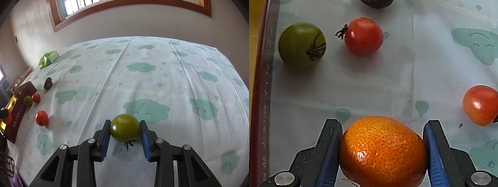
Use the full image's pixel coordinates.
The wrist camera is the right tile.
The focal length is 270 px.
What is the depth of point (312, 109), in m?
0.195
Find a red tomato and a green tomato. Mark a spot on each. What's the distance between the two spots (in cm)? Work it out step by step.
Red tomato: pixel (363, 36), depth ≈ 21.4 cm
Green tomato: pixel (302, 47), depth ≈ 18.8 cm
Difference across the image ≈ 4.4 cm
Depth difference = 21.4 - 18.8 = 2.6 cm
Straight-line distance = sqrt(difference across the image^2 + depth difference^2) = sqrt(4.4^2 + 2.6^2) = 5.1 cm
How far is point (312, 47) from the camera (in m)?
0.192
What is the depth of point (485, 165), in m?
0.199
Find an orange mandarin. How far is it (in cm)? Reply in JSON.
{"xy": [383, 158], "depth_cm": 9.4}
